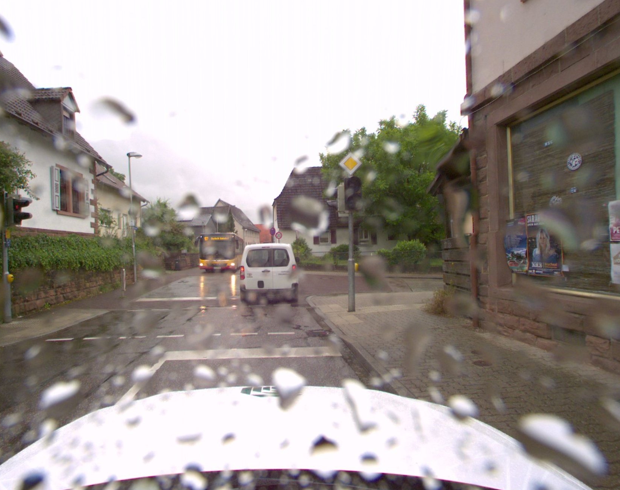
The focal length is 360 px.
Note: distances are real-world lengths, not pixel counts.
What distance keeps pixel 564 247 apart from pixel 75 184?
1826 centimetres

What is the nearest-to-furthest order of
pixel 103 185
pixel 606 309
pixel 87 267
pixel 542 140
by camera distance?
pixel 606 309, pixel 542 140, pixel 87 267, pixel 103 185

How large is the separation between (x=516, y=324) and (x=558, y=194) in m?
1.78

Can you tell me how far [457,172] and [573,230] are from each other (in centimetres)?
347

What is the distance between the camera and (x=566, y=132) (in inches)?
192

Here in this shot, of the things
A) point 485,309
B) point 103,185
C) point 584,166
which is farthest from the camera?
point 103,185

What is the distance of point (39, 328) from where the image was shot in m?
7.41

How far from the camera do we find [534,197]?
5412 mm

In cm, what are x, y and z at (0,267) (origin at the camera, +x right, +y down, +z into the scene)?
(-762, 56, 802)

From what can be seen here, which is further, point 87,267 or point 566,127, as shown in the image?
point 87,267

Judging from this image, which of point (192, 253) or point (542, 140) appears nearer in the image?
point (542, 140)

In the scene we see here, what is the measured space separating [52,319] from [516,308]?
31.9ft

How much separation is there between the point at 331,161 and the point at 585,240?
5376 millimetres

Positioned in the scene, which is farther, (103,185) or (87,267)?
(103,185)

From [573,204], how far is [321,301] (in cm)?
706

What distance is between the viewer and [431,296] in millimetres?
7972

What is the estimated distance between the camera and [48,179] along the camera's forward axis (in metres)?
13.6

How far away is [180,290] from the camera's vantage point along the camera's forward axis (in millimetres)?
13721

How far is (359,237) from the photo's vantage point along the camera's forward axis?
33651mm

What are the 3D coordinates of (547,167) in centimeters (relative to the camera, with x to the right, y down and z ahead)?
(305, -99, 521)

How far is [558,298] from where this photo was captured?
15.5 feet

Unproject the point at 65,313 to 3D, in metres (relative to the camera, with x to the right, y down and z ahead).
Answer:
(-6.79, 1.86, 9.22)

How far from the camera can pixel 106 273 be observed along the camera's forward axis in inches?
553
